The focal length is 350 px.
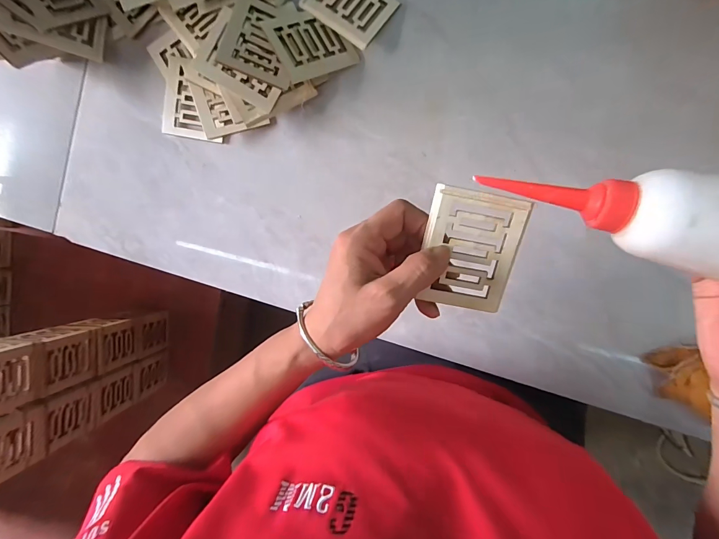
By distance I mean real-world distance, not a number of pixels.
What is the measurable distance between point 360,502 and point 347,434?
1.58 inches

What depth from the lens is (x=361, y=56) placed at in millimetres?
366

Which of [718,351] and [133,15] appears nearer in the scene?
[718,351]

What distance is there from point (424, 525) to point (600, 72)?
429 mm

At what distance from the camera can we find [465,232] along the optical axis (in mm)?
238

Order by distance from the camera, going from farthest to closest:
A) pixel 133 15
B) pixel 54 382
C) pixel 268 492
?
pixel 54 382 > pixel 133 15 > pixel 268 492

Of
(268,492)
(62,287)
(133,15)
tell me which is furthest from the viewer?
(62,287)

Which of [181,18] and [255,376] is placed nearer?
[255,376]

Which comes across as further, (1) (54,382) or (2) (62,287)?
(2) (62,287)

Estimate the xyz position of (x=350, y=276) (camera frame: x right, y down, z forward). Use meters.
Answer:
(-0.006, 0.004, 0.220)

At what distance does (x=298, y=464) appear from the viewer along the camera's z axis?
0.715ft

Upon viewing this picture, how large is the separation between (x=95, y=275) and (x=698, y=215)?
3.453 ft

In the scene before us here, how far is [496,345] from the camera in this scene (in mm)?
377

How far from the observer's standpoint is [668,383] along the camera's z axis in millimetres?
352

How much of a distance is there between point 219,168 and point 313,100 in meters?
0.129

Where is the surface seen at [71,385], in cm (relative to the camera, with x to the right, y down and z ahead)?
(-38.0, 15.3, 46.1)

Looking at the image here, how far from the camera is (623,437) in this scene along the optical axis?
91.7cm

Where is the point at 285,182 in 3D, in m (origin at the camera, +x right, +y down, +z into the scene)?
(-0.081, -0.095, 0.382)

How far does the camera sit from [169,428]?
27.3 centimetres

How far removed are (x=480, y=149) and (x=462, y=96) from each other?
57 mm

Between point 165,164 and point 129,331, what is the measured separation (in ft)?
1.021

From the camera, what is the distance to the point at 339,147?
1.238ft

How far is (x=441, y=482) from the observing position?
20.7 cm
